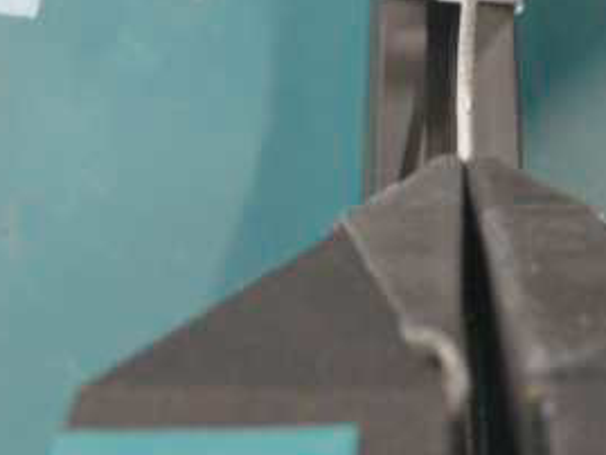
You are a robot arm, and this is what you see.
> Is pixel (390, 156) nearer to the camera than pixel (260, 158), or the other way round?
pixel (390, 156)
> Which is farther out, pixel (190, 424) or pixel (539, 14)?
pixel (539, 14)
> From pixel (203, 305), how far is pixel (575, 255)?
11.4 cm
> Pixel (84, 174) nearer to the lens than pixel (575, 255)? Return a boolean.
false
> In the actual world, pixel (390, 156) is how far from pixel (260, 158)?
4.5 cm
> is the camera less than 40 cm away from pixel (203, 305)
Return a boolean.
true
